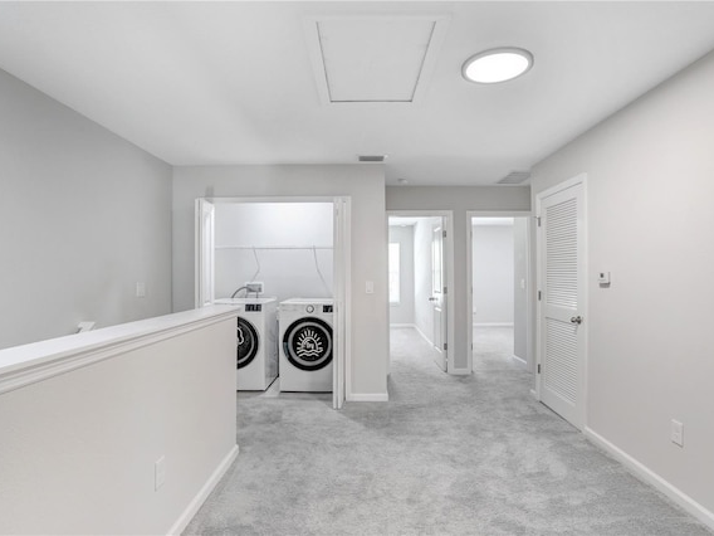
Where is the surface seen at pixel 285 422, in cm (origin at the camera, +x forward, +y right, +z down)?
(332, -60, 131)

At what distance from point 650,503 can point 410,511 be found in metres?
1.30

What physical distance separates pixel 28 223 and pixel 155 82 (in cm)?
108

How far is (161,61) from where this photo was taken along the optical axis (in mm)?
2003

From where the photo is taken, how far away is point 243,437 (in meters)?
3.00

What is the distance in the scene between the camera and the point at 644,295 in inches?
92.1

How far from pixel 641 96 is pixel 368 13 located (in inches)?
72.4

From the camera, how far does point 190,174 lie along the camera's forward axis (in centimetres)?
398

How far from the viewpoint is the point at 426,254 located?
7.20 meters

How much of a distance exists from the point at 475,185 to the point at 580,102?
252 cm

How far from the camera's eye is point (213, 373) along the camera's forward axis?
7.48ft

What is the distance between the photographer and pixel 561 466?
2.48m

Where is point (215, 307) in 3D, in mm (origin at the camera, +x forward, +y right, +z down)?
(2461, -886, 248)

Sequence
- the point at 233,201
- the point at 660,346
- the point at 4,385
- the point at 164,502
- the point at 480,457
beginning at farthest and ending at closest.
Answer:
the point at 233,201 → the point at 480,457 → the point at 660,346 → the point at 164,502 → the point at 4,385

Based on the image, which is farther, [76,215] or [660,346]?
[76,215]

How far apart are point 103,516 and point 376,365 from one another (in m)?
2.76

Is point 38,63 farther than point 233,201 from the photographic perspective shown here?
No

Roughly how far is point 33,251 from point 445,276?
403 cm

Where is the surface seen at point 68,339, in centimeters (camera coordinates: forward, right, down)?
(133, -97, 24)

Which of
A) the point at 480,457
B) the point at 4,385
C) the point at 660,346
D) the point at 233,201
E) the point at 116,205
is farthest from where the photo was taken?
the point at 233,201

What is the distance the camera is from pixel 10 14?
165 cm

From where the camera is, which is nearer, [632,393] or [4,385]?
[4,385]

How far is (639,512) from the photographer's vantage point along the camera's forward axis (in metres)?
1.99
